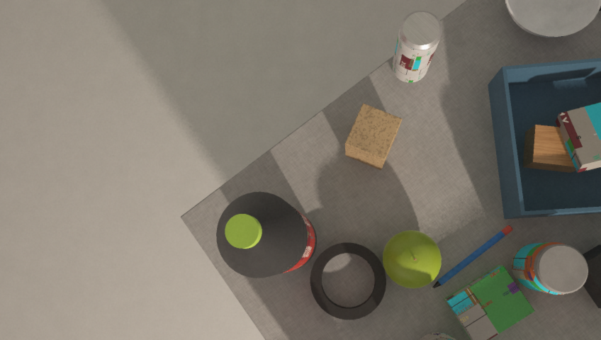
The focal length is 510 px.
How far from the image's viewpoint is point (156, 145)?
4.794 ft

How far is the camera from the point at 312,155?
0.764 m

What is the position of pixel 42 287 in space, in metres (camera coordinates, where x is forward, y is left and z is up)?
(1.427, 0.724, -0.330)

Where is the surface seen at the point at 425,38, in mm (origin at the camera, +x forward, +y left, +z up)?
(637, -157, 165)

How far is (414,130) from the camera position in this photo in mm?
755

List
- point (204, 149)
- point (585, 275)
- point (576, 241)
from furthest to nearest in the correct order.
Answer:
point (204, 149)
point (576, 241)
point (585, 275)

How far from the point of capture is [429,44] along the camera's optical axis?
63.6cm

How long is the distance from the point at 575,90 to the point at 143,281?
1146 millimetres

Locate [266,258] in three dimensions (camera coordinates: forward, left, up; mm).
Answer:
(484, 32, -84)

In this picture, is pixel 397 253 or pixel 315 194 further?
pixel 315 194

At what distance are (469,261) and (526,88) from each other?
0.876ft

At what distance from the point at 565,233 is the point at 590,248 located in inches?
1.47

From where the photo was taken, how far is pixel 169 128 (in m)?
1.466

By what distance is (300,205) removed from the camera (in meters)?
0.754

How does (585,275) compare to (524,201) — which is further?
(524,201)

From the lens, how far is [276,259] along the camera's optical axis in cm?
49.3

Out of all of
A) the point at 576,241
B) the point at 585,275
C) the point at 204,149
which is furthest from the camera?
the point at 204,149

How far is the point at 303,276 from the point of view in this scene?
0.736 m

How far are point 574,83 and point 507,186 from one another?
7.61 inches

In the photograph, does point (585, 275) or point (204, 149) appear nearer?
point (585, 275)

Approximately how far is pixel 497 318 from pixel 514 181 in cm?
18.2

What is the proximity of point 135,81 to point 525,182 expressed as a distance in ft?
3.789

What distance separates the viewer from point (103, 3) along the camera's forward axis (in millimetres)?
1554
